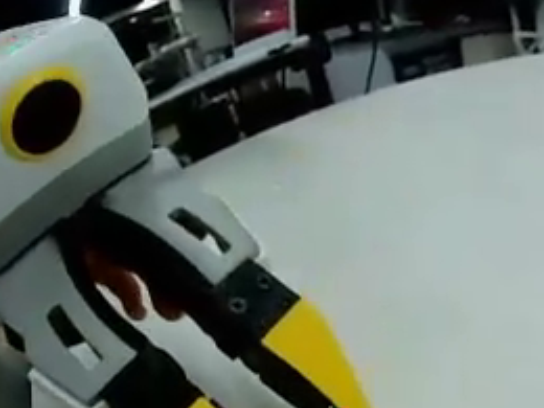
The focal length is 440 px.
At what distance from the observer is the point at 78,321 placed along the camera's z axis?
125 mm

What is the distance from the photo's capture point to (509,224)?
0.24 meters

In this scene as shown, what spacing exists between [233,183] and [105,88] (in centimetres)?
33.6

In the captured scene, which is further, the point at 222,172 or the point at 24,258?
the point at 222,172

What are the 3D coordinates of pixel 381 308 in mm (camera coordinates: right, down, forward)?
(53, 50, 204)

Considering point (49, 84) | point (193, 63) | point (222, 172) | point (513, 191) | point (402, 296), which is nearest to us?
point (49, 84)

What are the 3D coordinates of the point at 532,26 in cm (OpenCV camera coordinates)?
(138.4, -115.8, 214.2)

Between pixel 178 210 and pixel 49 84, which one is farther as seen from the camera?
pixel 178 210

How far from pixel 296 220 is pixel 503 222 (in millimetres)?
147

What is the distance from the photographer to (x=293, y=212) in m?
0.34

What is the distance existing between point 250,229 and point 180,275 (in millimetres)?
198

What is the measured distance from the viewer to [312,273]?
25.3cm

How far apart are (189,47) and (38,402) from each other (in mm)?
4489

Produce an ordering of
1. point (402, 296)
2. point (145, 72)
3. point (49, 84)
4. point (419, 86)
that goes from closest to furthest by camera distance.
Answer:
point (49, 84), point (402, 296), point (419, 86), point (145, 72)

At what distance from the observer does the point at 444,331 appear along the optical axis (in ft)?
0.58

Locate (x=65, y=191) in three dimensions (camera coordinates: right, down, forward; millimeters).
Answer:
(-68, -8, 137)

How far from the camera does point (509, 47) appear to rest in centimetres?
221.4

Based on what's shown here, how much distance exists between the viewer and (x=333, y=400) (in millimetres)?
116

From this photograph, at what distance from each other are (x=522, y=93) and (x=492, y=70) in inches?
8.93

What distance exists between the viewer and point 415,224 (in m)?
0.27

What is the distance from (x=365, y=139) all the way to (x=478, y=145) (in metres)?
0.13

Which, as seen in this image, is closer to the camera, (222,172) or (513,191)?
(513,191)

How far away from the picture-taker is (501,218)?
24.6 centimetres
